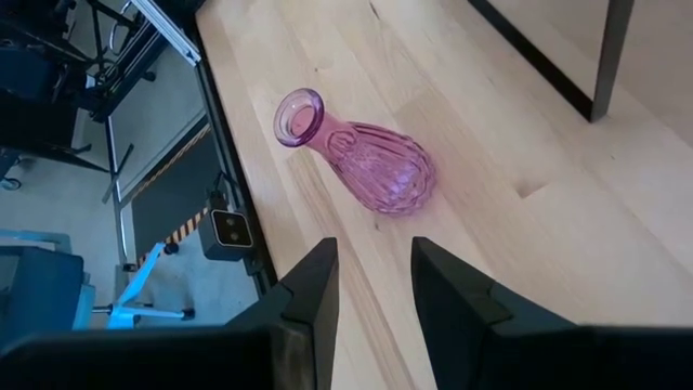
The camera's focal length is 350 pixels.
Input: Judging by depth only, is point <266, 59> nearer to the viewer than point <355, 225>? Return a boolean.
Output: false
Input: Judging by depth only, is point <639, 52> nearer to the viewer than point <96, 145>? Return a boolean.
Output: true
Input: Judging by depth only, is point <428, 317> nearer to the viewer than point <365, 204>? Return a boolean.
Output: true
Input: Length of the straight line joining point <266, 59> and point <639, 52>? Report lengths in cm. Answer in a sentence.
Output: A string stretched from point <266, 59> to point <639, 52> would measure 38.5 centimetres.
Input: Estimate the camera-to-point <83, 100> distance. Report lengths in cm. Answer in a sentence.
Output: The z-distance from the camera to point <83, 100> is 62.7 centimetres.
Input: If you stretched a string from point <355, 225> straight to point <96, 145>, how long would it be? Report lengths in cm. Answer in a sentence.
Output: In the real scene, point <355, 225> and point <96, 145> are separated by 276.2 centimetres, point to point.
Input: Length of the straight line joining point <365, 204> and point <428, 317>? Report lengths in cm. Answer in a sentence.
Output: Measured point to point, point <365, 204> and point <428, 317> are 18.8 centimetres apart.
